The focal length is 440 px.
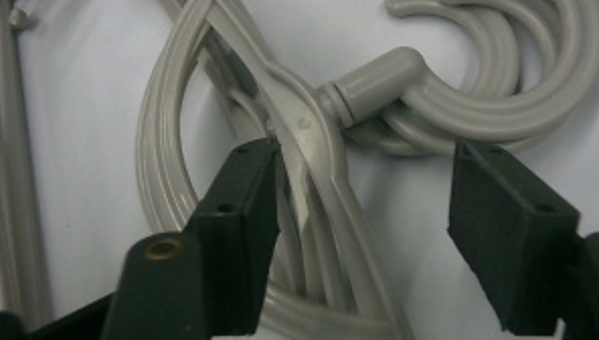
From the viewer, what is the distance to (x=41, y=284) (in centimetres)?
16.1

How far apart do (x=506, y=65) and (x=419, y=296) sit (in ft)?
0.244

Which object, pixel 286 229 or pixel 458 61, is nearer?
pixel 286 229

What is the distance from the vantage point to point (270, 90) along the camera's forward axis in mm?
121

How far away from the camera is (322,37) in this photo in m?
0.158

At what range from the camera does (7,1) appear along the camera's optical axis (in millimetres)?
206

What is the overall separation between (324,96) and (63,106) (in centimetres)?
12.1

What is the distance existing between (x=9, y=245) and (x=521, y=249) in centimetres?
17.1

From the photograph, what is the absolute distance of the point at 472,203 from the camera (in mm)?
88

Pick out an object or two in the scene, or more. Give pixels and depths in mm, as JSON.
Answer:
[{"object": "hooks", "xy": [496, 51], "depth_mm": 131}]

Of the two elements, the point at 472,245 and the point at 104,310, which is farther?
the point at 472,245

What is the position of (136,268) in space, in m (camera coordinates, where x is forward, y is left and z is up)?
(0.064, 0.023, -0.014)

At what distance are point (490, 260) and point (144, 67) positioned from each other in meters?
0.150

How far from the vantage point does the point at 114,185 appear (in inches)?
6.53

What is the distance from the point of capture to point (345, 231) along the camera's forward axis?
3.86 inches

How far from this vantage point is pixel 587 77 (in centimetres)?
11.8

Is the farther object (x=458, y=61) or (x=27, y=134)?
(x=27, y=134)

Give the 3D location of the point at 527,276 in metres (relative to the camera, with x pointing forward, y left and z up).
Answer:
(0.070, -0.037, -0.017)
